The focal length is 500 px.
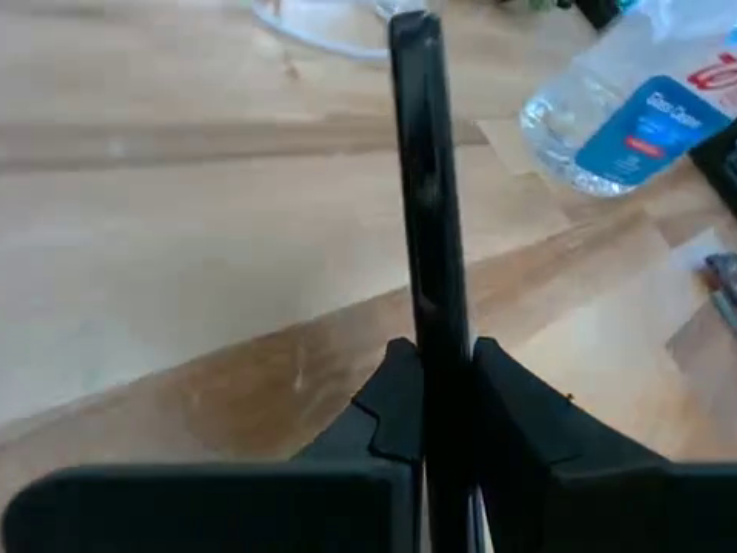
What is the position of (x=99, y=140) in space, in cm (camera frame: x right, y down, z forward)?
(-8.4, -4.3, 16.2)

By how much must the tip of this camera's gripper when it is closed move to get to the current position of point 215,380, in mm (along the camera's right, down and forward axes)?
(-60, 9, 33)

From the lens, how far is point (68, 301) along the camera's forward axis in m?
0.13

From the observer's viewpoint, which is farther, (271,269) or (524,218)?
(524,218)

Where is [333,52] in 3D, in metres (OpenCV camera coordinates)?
(-0.016, -0.109, 0.247)

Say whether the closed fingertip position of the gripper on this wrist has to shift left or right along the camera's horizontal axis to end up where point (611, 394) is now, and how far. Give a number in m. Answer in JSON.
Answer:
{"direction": "right", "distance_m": 0.095}

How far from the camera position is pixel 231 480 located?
35mm

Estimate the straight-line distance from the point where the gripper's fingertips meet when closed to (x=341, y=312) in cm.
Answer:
7.1

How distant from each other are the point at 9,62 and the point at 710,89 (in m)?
0.32

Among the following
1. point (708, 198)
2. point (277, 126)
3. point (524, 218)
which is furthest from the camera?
point (708, 198)

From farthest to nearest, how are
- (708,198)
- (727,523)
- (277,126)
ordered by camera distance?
(708,198), (277,126), (727,523)

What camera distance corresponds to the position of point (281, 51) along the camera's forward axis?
0.23 m

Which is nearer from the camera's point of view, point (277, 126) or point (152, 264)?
point (152, 264)

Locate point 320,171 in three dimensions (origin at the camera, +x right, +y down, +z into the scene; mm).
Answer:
(-19, -42, 202)

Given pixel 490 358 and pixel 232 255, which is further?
pixel 232 255

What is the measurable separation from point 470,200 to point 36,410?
18.9 cm

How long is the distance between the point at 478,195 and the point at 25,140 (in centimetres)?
18.2

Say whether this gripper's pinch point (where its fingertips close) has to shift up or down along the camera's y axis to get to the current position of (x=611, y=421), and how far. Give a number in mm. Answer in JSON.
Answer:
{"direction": "down", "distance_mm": 44}

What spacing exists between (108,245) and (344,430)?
11.1 centimetres

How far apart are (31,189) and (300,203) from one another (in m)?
0.08

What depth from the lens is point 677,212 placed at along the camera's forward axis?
36.6 centimetres

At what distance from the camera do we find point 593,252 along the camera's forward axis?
27.4 centimetres

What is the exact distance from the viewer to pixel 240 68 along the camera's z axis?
210 mm

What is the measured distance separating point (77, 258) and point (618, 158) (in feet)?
0.97

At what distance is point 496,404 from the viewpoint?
0.08 meters

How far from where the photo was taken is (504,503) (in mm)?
77

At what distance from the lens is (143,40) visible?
0.628 ft
